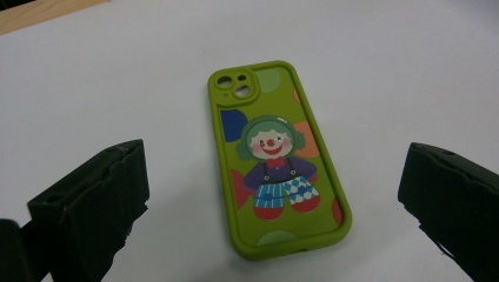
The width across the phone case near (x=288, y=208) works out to 7.4 centimetres.
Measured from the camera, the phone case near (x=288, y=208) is 16.0 centimetres away.
